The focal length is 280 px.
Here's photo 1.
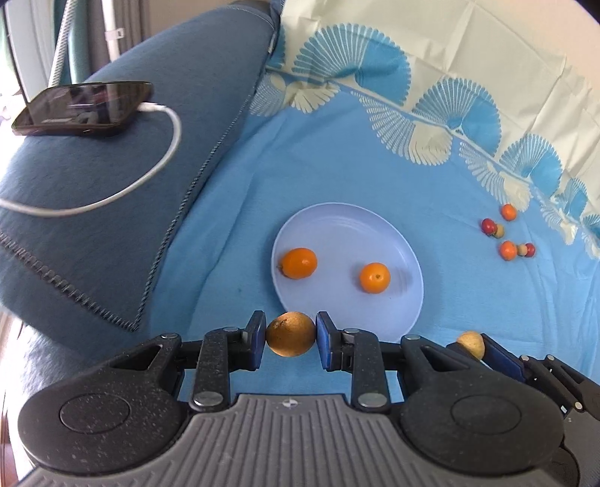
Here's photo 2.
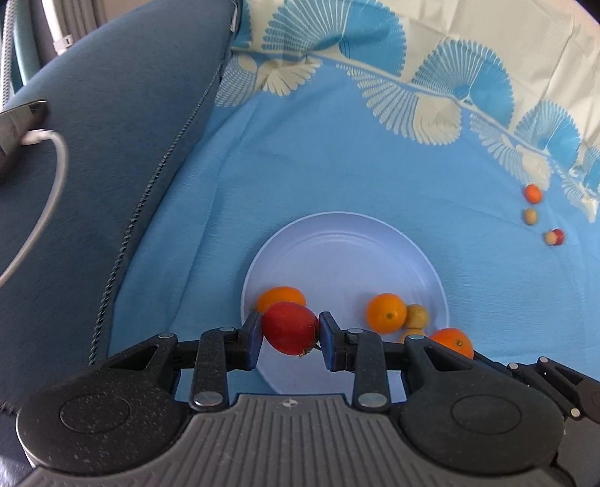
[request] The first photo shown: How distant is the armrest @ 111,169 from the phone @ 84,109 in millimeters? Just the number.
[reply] 75
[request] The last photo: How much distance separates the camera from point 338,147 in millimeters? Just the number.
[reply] 343
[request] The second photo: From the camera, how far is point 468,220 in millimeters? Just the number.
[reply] 329
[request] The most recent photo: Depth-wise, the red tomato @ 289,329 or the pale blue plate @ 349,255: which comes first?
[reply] red tomato
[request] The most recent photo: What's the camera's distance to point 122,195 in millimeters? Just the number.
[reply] 203
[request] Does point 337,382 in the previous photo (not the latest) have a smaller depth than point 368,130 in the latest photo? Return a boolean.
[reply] True
